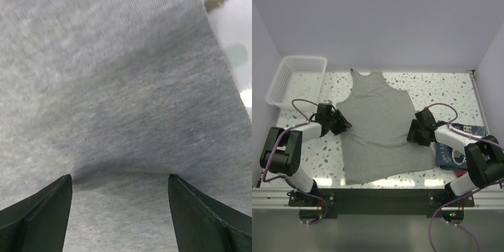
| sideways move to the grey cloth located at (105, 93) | left 0.8 cm |
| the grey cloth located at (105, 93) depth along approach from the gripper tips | 3.2 cm |
